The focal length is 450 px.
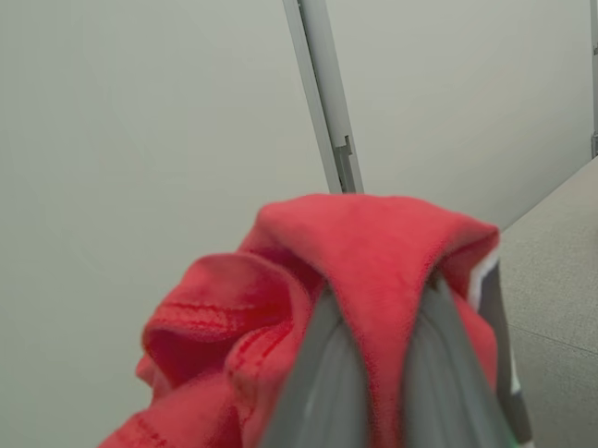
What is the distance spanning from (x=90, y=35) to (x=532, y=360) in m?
0.59

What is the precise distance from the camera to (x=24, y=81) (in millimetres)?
501

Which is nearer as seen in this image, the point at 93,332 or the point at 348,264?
the point at 348,264

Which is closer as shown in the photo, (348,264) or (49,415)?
(348,264)

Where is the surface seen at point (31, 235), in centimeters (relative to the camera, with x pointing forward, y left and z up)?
(53.3, 27.4, -1.0)

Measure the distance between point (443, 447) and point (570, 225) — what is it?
1.991ft

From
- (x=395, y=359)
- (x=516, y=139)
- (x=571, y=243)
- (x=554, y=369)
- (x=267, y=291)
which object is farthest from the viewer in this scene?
(x=516, y=139)

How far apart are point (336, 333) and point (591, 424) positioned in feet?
1.47

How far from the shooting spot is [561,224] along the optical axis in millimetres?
564

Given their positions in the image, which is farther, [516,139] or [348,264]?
[516,139]

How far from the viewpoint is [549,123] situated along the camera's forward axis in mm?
1159

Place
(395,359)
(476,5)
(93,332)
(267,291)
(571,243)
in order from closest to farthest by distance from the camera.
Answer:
(395,359)
(267,291)
(571,243)
(93,332)
(476,5)

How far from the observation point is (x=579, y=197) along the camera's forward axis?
614mm

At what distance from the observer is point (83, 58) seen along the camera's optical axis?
0.53 m

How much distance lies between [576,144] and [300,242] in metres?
1.50

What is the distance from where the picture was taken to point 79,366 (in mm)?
583

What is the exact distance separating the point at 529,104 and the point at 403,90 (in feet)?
1.63

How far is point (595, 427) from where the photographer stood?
38.4cm

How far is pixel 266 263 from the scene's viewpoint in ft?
0.31

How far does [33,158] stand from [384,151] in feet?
1.71

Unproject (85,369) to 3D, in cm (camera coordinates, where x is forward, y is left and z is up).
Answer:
(58.7, 24.0, -16.5)

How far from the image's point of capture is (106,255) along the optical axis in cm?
57.7

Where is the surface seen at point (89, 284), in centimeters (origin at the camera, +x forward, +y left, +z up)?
(57.2, 23.2, -6.6)
